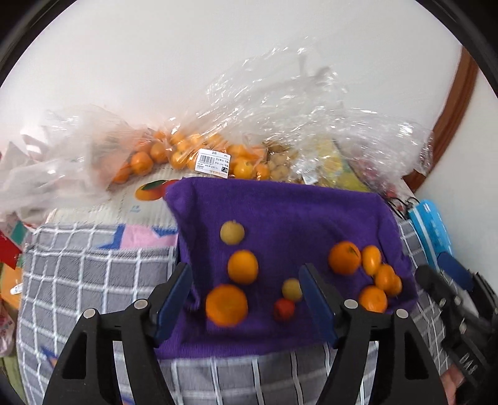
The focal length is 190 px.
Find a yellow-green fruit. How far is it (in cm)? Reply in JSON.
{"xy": [232, 232], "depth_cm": 22.1}
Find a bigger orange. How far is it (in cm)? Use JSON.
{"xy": [226, 304], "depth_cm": 16.1}
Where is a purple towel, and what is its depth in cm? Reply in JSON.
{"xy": [296, 215], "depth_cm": 27.4}
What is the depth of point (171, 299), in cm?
7.7
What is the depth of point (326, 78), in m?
0.264
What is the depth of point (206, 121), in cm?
26.1
